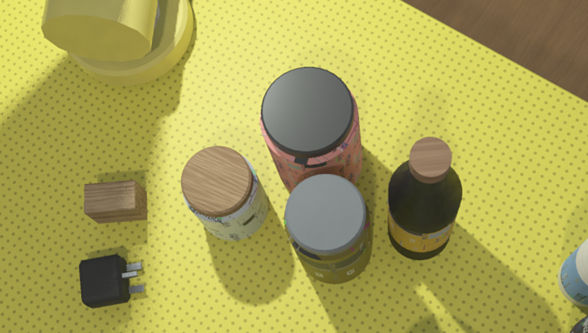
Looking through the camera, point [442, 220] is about 691mm away.
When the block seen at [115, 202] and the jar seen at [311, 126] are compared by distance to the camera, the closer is the jar.
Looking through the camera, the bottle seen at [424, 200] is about 666mm away.
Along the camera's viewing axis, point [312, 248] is 695mm out.
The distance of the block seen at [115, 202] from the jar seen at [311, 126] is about 225mm.
